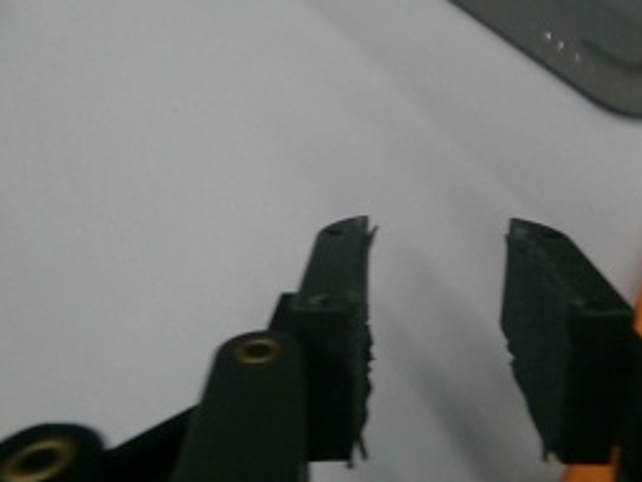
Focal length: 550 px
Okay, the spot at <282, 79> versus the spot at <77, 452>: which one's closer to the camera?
the spot at <77, 452>
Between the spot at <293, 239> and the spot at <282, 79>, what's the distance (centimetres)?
6.2 cm
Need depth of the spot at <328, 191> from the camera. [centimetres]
16.5 cm
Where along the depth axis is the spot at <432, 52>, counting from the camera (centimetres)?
18.5 cm
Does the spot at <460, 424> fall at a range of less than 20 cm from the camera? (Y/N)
Y
